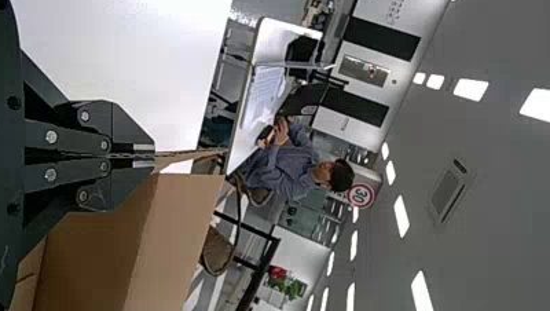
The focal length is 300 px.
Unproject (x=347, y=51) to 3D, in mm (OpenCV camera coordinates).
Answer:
(1793, -2580, 7371)

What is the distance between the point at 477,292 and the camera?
238.5 cm

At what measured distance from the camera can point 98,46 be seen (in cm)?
27.9

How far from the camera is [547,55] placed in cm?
284.7

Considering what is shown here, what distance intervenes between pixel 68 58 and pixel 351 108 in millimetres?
7714

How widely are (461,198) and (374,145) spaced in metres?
4.475

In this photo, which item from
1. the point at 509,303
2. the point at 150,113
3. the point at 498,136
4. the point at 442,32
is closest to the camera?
the point at 150,113

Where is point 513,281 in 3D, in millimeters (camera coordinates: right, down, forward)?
(1691, 893, 2093)

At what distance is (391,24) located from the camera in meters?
7.078

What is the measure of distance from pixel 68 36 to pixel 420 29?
817.6cm

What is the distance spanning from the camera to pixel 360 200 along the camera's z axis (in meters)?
5.442

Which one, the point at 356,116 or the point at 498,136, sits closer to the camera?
the point at 498,136

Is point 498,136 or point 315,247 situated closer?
point 498,136

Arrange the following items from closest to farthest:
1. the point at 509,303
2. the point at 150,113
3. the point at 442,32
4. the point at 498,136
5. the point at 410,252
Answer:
the point at 150,113
the point at 509,303
the point at 498,136
the point at 410,252
the point at 442,32

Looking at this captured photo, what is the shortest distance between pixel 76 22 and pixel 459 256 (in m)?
3.412

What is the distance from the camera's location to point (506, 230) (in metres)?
2.382

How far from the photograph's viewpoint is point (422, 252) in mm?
3579

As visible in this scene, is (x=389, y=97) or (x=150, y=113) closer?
(x=150, y=113)

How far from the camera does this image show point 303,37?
141.3cm

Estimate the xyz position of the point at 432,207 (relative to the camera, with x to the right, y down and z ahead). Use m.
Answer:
(2.055, 0.674, 3.869)

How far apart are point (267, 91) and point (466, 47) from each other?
519.8cm

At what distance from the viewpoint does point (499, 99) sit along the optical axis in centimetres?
333.5

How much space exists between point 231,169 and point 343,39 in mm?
7035
